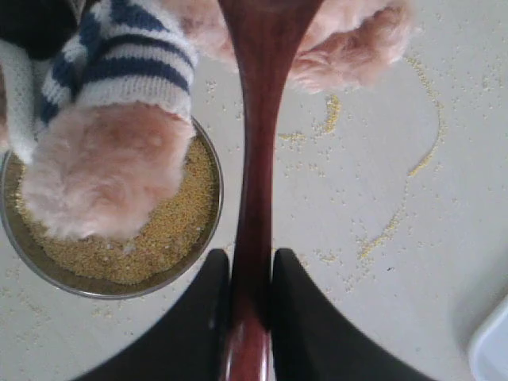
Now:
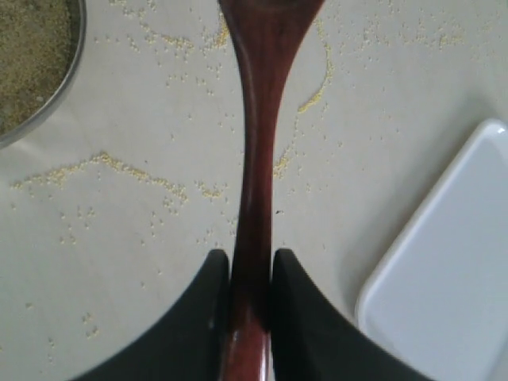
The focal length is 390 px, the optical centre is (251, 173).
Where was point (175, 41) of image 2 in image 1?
[290, 137]
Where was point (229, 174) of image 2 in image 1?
[343, 241]
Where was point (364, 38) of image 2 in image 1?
[483, 86]
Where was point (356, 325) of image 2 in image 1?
[469, 362]
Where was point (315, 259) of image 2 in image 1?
[427, 307]
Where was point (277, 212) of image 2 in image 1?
[388, 269]
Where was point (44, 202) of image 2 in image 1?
hidden
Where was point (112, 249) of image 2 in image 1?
hidden
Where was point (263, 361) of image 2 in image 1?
moved
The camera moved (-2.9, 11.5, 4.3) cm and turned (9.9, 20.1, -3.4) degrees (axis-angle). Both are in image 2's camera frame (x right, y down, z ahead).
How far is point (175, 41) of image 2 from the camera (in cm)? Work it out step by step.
Same point in image 1: (290, 137)
Lens distortion: small
With the camera's turn undone = (290, 137) rotated by (-9.9, -20.1, 3.4) degrees = (151, 203)
Shift in y = 203 - 41 = 162 px
Pixels from centre = 203 - 173 = 30 px
Depth = (focal length * move down - pixels from centre * move ahead) / shift = (390 * 11.5 - 30 * 4.3) / 162 = (4485 - 129) / 162 = 4356 / 162 = 26.9 cm
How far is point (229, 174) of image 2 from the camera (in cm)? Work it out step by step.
Same point in image 1: (343, 241)
Lens distortion: small
With the camera's turn undone = (343, 241) rotated by (-9.9, -20.1, 3.4) degrees = (199, 313)
Shift in y = 313 - 174 = 139 px
Pixels from centre = 313 - 173 = 140 px
Depth = (focal length * move down - pixels from centre * move ahead) / shift = (390 * 11.5 - 140 * 4.3) / 139 = (4485 - 602) / 139 = 3883 / 139 = 27.9 cm
